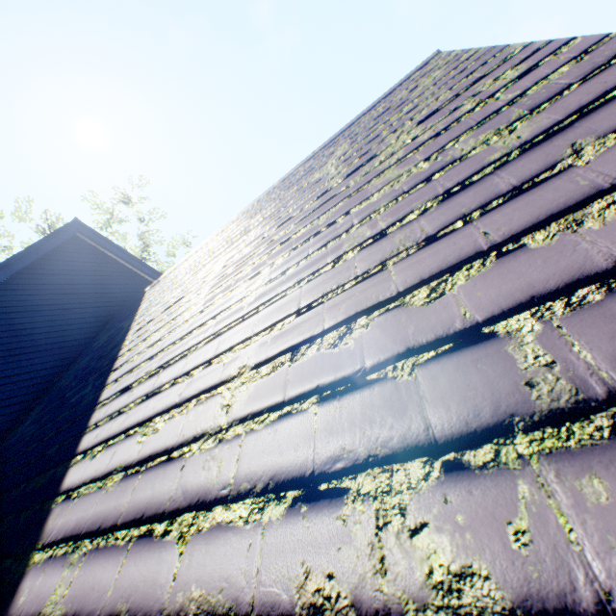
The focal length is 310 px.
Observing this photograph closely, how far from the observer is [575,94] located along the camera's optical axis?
5.28 ft

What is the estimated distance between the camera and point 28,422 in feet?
19.4

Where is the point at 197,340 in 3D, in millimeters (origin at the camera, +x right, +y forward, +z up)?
(-1001, 2797, -293)

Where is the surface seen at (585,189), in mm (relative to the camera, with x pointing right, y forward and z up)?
(1026, 1138, 439)

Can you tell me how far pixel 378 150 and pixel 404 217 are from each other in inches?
69.8

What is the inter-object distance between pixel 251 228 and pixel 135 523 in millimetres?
4058

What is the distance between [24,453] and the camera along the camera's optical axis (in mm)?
4195

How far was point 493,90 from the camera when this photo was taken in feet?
7.75

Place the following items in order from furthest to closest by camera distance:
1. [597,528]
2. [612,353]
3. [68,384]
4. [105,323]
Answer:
[105,323] → [68,384] → [612,353] → [597,528]

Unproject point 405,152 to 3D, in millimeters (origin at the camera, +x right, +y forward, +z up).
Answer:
(849, 2676, 1350)

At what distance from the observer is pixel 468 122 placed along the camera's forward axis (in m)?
2.25

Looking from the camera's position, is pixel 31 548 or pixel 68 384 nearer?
pixel 31 548

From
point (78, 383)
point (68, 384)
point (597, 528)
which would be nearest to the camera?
point (597, 528)

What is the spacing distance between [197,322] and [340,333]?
2123 mm

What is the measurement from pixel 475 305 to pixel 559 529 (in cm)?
67

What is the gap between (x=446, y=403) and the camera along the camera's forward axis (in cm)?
92

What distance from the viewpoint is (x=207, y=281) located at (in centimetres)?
426

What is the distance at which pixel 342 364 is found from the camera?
1334mm

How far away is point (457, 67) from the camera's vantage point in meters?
3.52

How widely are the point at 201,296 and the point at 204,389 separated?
80.9 inches

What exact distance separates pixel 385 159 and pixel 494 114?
39.1 inches

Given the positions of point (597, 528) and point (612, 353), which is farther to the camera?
point (612, 353)

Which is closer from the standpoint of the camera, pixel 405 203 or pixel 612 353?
pixel 612 353
